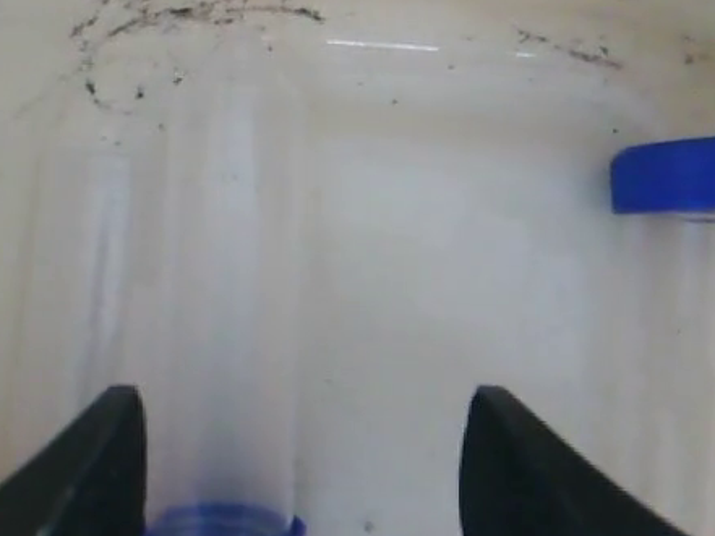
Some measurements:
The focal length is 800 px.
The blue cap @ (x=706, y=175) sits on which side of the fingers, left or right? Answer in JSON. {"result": "right"}
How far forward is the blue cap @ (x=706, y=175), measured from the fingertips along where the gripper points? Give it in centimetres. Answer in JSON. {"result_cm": 4.8}
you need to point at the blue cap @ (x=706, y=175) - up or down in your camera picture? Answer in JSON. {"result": "up"}
